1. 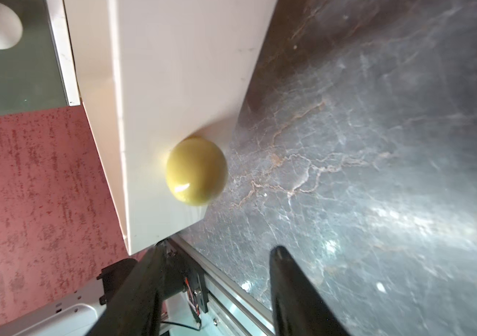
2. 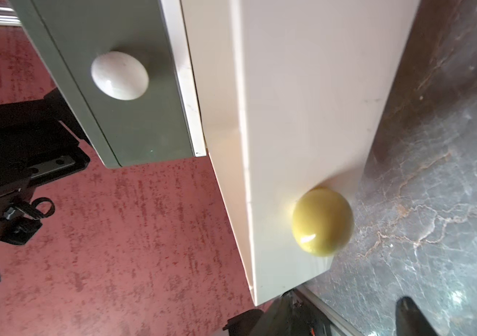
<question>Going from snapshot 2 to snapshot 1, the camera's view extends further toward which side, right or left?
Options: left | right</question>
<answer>right</answer>
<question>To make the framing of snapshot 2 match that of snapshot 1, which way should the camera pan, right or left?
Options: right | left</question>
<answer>right</answer>
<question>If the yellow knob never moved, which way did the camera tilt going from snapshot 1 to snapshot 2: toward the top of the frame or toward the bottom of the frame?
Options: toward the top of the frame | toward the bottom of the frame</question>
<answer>toward the top of the frame</answer>
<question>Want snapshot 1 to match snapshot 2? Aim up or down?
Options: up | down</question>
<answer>up</answer>
